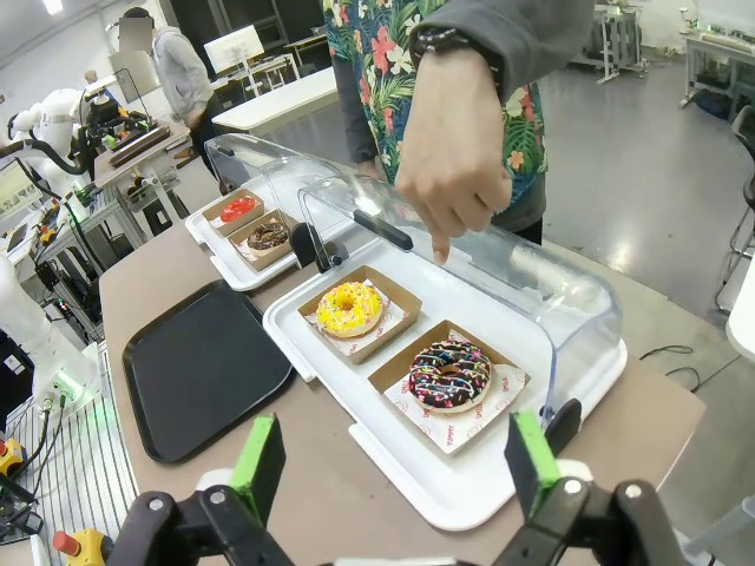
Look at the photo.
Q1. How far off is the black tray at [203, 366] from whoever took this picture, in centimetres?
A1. 63.9 centimetres

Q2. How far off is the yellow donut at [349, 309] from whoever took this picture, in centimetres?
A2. 62.5 centimetres

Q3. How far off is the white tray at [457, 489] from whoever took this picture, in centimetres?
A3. 39.7 centimetres

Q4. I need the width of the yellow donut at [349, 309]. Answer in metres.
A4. 0.093 metres

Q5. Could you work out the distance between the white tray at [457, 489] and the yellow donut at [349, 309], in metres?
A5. 0.312 metres

